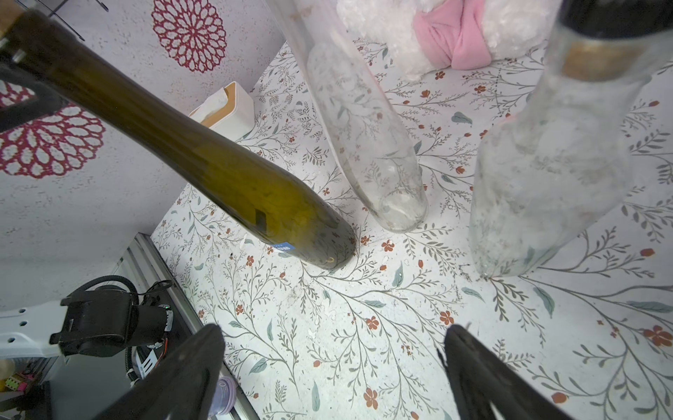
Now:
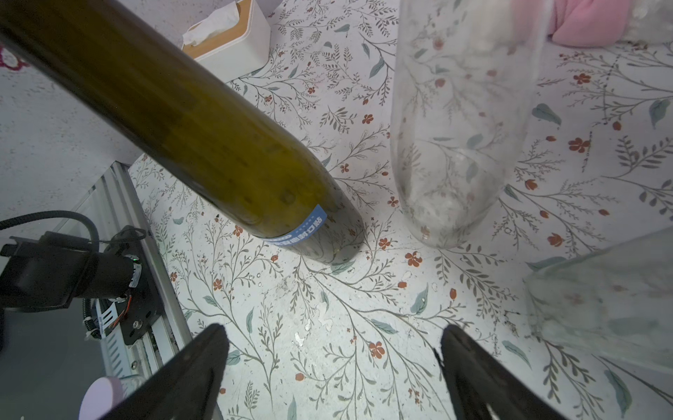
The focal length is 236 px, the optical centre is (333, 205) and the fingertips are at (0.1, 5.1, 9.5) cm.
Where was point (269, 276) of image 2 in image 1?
[280, 291]
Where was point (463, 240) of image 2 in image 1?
[420, 222]
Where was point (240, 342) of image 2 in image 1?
[265, 350]
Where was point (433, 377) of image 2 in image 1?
[417, 331]
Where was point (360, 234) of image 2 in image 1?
[346, 238]
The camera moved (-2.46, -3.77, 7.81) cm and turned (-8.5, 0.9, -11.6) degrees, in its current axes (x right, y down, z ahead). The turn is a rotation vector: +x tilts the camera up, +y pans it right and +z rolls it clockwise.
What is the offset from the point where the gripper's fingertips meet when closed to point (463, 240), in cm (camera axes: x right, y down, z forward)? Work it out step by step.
In image 1: (420, 222)
Lens distortion: small
Corrected for the turn = (420, 222) rotated by (8.5, -0.9, 11.6) degrees = (414, 204)
Disparity in x = 414 - 463 = -49 px
Pixels from centre = 414 - 333 = 81 px
Depth = (focal length * move right - pixels from centre * move ahead) / disparity = (236 * (-2.46) - 81 * 7.81) / (-49) = (-580.56 - 632.61) / (-49) = -1213.17 / (-49) = 24.8 cm
Right of the camera: about 13.7 cm
Down from the camera: about 3.5 cm
Offset = (right, down, depth) - fingertips = (13.7, 3.5, 24.8) - (0.1, 5.1, 9.5) = (13.6, -1.6, 15.3) cm
If I closed now, would that point be between the fingertips? no
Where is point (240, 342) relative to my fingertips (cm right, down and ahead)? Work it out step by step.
In image 1: (265, 350)
Lens distortion: small
Corrected for the turn = (265, 350) rotated by (8.5, -0.9, 11.6) degrees = (243, 291)
Disparity in y = 291 - 342 = -51 px
Pixels from centre = 291 - 205 = 86 px
Depth = (focal length * move down - pixels from centre * move ahead) / disparity = (236 * (-3.77) - 86 * 7.81) / (-51) = (-889.72 - 671.66) / (-51) = -1561.38 / (-51) = 30.6 cm
Right of the camera: about -12.0 cm
Down from the camera: about 16.6 cm
Offset = (right, down, depth) - fingertips = (-12.0, 16.6, 30.6) - (0.1, 5.1, 9.5) = (-12.1, 11.5, 21.1) cm
If I closed now, would that point be between the fingertips? no
